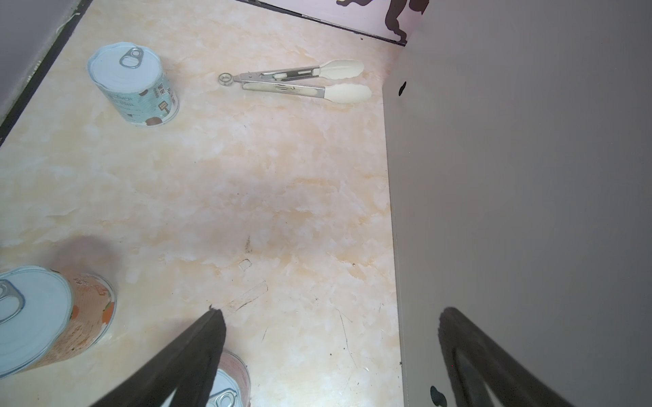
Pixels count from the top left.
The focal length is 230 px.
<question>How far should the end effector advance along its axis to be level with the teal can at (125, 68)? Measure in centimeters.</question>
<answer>24.9 cm</answer>
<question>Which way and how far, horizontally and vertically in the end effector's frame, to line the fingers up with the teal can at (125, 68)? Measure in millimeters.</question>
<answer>Left: 241 mm, up: 90 mm</answer>
